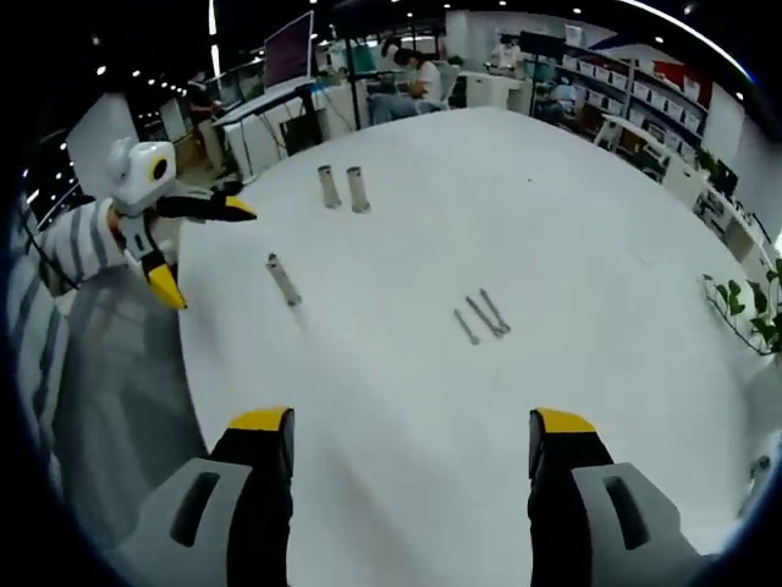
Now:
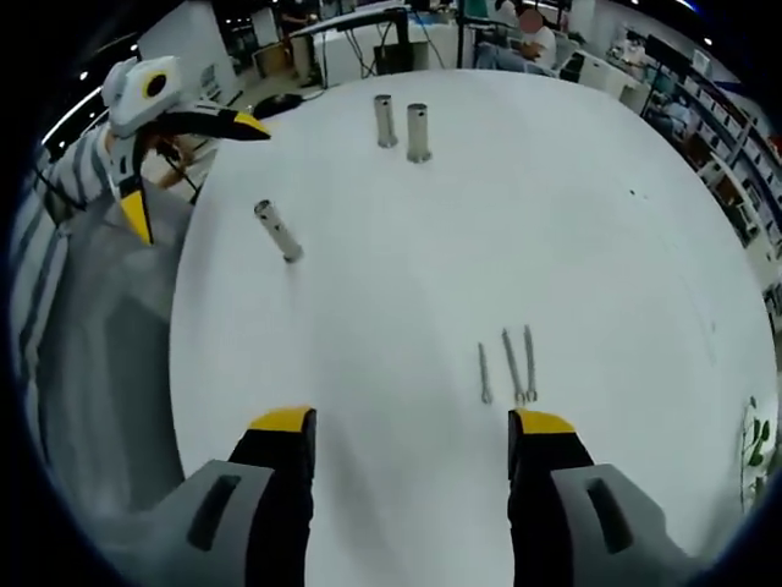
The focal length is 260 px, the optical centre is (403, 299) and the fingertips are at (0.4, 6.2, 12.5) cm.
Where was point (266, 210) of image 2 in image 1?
[275, 261]
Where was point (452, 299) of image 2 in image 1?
[424, 289]
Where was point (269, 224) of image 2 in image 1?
[277, 272]
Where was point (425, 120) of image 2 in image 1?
[361, 178]
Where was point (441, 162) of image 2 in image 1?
[380, 207]
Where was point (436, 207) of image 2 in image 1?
[388, 238]
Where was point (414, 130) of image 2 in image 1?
[355, 188]
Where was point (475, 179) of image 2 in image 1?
[409, 212]
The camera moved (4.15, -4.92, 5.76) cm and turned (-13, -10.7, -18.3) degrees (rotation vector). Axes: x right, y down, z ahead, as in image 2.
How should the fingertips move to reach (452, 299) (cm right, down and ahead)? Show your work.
Match in image 1: (424, 289)
Lens distortion: small
Without the rotation = (424, 289) rotated by (13, 10.7, 18.3) degrees = (487, 244)
Parallax in y = 244 - 299 = -55 px
Pixels from centre = 244 - 299 = -55 px
Depth = (focal length * move down - pixels from centre * move ahead) / parallax = (260 * (-4.92) - (-55) * 5.76) / (-55) = (-1279.2 - (-316.8)) / (-55) = -962.4 / (-55) = 17.5 cm
Right of the camera = (x - centre x) * depth / focal length = (452 - 403) * 17.5 / 260 = 3.3 cm
Down from the camera = (y - centre y) * depth / focal length = (299 - 299) * 17.5 / 260 = 0.0 cm
Offset = (right, down, depth) - fingertips = (3.3, 0.0, 17.5) - (0.4, 6.2, 12.5) = (2.9, -6.2, 5.0) cm
Between the fingers? no
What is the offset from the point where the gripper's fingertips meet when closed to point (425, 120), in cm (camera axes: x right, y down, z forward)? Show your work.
Match in image 1: (361, 178)
Lens distortion: too large to triangulate
Depth ≈ 20.6 cm
Right of the camera ≈ 2.1 cm
Down from the camera ≈ -17.2 cm
Offset = (right, down, depth) - fingertips = (2.1, -17.2, 20.6) - (0.4, 6.2, 12.5) = (1.7, -23.4, 8.1) cm
Between the fingers? no
